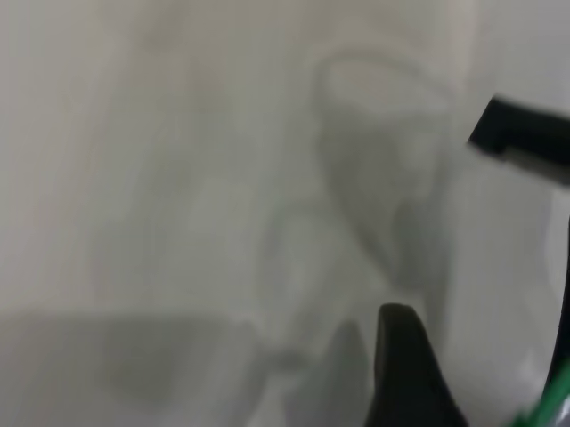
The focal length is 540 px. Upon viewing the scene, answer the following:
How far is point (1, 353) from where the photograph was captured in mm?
168
